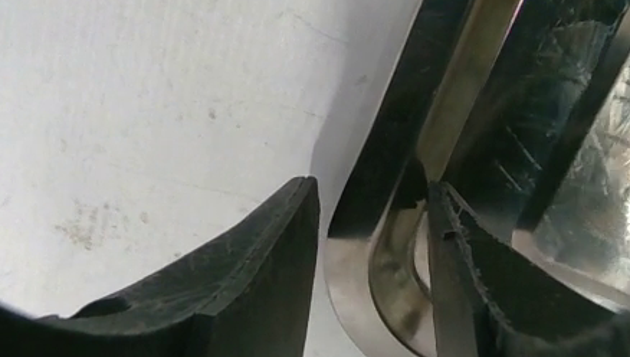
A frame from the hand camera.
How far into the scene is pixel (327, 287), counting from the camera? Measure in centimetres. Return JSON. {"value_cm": 16.8}
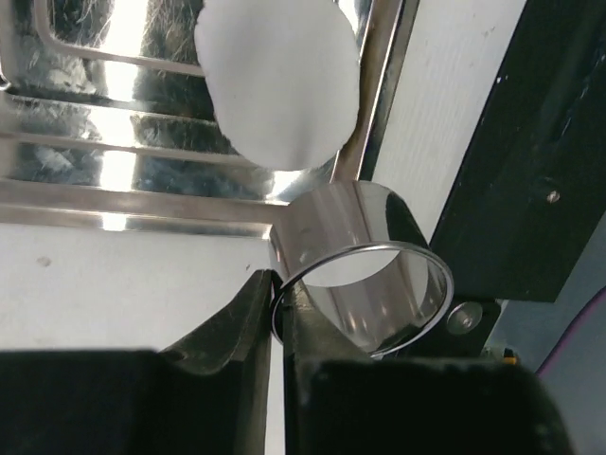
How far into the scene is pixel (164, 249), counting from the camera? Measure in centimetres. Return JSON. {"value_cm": 24.3}
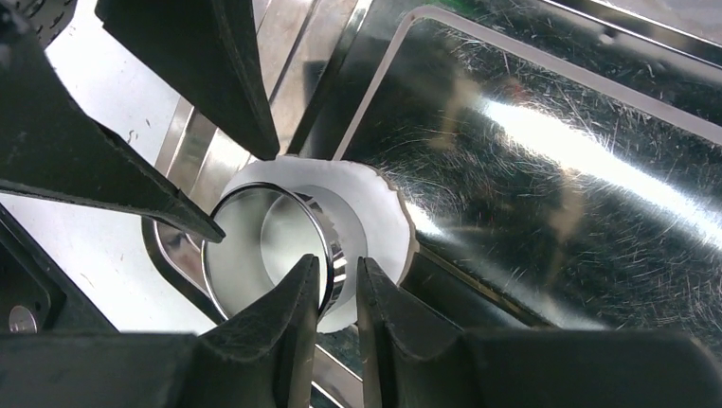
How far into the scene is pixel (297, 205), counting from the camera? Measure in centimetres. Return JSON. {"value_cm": 16.6}
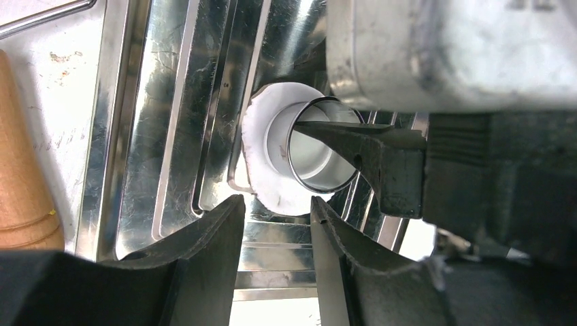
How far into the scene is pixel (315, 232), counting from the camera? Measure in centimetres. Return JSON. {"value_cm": 11.5}
